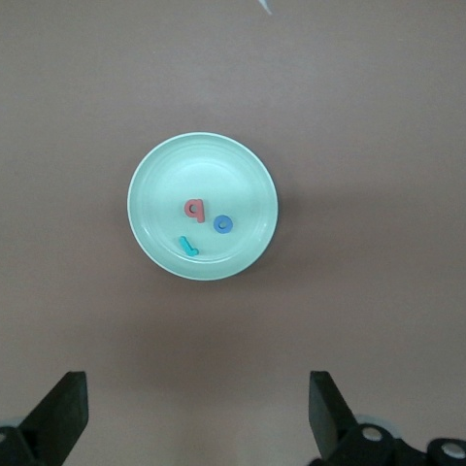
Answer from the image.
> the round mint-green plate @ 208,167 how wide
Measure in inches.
7.7in
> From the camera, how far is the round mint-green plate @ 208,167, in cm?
49.9cm
